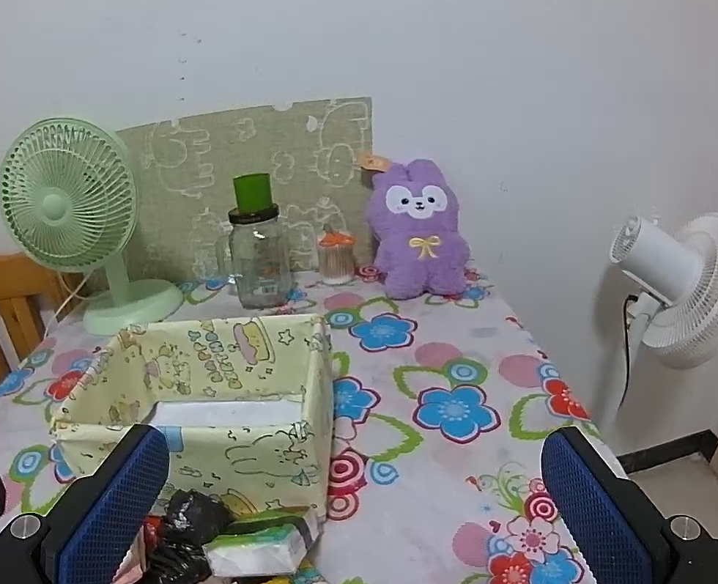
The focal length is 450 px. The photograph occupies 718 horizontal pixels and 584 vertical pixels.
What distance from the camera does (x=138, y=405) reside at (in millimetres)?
387

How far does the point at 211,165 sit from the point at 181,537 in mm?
597

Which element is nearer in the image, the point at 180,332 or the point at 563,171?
the point at 180,332

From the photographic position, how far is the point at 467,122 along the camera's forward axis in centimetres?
69.6

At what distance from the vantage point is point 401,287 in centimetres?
63.4

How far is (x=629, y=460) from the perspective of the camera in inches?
42.73

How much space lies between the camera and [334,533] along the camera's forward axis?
292mm

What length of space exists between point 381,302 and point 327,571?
41.5 centimetres

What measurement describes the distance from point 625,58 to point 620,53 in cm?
1.6

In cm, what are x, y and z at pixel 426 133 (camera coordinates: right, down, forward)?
(11.0, -25.8, 70.1)

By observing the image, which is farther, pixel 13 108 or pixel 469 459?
pixel 13 108

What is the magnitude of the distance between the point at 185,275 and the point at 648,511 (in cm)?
79.4

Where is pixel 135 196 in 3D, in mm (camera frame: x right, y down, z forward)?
(-286, -124, 521)

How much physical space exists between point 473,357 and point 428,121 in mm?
406

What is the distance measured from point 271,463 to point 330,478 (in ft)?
0.296

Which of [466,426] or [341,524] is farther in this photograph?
[466,426]

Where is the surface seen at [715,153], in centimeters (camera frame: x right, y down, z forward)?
(78.4, -30.9, 72.9)

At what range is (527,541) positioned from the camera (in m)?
0.266

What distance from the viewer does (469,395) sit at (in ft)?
1.408

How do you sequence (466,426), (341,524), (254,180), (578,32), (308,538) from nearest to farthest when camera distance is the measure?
(308,538) < (341,524) < (466,426) < (254,180) < (578,32)

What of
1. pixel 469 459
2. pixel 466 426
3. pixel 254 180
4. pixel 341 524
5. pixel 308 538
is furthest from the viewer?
pixel 254 180

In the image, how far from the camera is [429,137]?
2.308 ft

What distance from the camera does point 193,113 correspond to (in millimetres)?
661
